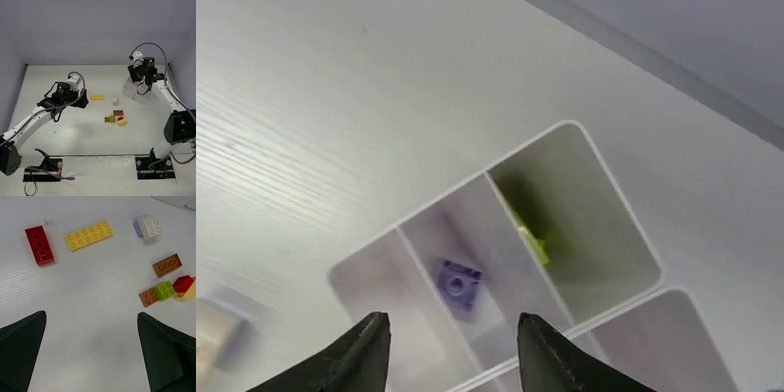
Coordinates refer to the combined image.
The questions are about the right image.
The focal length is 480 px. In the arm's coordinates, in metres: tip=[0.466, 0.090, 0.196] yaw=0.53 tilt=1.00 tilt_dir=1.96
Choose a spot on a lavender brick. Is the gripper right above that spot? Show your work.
Lavender brick: pixel (458, 285)
Spot straight below the gripper: (398, 320)
Gap right in the picture ≈ 0.040 m
Gap up in the picture ≈ 0.024 m
Picture right, in the arm's axes = (cos(yaw), sin(yaw)) = (cos(0.53), sin(0.53)) = (0.863, 0.506)
Picture up, in the arm's axes = (-sin(yaw), cos(yaw)) = (-0.506, 0.863)
Move = gap right × picture right + gap up × picture up = 0.040 × (0.863, 0.506) + 0.024 × (-0.506, 0.863) = (0.022, 0.041) m
Target = tip + move = (0.466, 0.090) + (0.022, 0.041) = (0.488, 0.131) m
Length of the move = √(0.022² + 0.041²) = 0.047 m
Lined up (within 0.02 m)? 0.047 ≥ 0.02, so no
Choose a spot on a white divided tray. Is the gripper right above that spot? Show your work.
White divided tray: pixel (673, 343)
Spot straight below the gripper: (398, 320)
Gap right in the picture ≈ 0.143 m
Gap up in the picture ≈ -0.013 m
Picture right, in the arm's axes = (cos(yaw), sin(yaw)) = (cos(0.53), sin(0.53)) = (0.863, 0.506)
Picture up, in the arm's axes = (-sin(yaw), cos(yaw)) = (-0.506, 0.863)
Move = gap right × picture right + gap up × picture up = 0.143 × (0.863, 0.506) + (-0.013) × (-0.506, 0.863) = (0.130, 0.061) m
Target = tip + move = (0.466, 0.090) + (0.130, 0.061) = (0.596, 0.151) m
Length of the move = √(0.130² + 0.061²) = 0.144 m
Lined up (within 0.02 m)? 0.144 ≥ 0.02, so no
